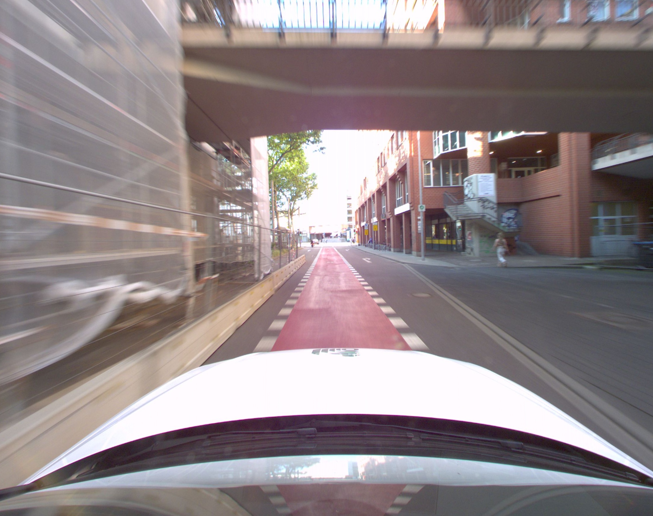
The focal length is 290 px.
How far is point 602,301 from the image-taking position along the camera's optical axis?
651 cm

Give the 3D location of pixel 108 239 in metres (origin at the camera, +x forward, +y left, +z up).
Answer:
(3.54, 2.65, 0.23)

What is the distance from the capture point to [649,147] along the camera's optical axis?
12143mm

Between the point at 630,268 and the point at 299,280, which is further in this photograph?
the point at 630,268

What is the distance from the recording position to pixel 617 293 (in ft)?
23.1

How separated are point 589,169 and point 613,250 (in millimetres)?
4764

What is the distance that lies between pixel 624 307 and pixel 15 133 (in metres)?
9.85

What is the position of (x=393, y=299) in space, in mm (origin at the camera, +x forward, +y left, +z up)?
(7432, -1725, -1029)

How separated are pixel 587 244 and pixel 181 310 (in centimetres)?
1937

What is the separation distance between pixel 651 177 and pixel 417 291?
17.5m

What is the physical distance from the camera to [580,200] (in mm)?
14962

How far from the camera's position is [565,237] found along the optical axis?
15.9 metres

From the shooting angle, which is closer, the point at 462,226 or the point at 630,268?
the point at 630,268

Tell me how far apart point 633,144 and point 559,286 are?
10513 millimetres

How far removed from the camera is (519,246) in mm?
18772

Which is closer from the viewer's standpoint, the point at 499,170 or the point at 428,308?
the point at 428,308

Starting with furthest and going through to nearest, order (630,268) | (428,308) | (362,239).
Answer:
(362,239)
(630,268)
(428,308)

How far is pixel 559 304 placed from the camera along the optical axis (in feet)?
20.8

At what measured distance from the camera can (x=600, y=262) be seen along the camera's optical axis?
12684 millimetres

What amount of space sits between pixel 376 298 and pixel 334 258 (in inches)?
643

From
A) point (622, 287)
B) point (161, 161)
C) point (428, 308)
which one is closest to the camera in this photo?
point (161, 161)

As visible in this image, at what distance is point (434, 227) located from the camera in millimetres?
29654

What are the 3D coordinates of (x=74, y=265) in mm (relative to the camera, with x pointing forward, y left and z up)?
(3147, 2703, -70)
